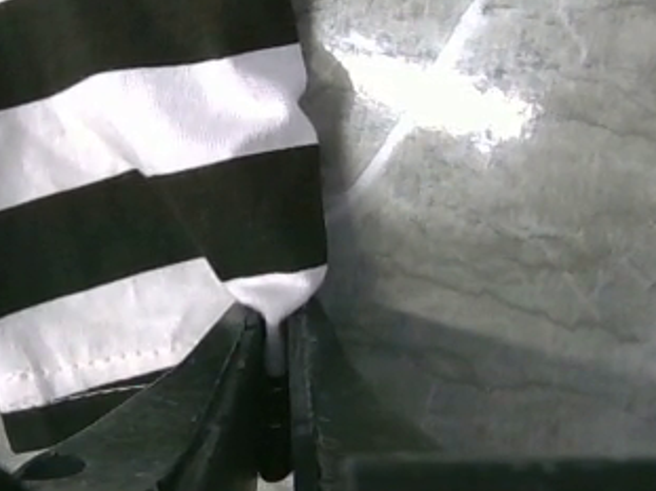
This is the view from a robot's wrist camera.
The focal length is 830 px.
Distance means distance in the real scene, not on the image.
[request] Next, the distance between the point at <79, 186> and the point at <431, 138>. A rough figure will do. Tell me briefly.
[reply] About 3 in apart.
[request] What's the camera depth reading for the point at <431, 138>? A rough figure will do. Tell me briefly.
[reply] The point at <431, 138> sits about 5 in away.
[request] Which is nearer to us in this shot, the point at <467, 475> or the point at <79, 186>? Tell me briefly.
[reply] The point at <467, 475> is closer to the camera.
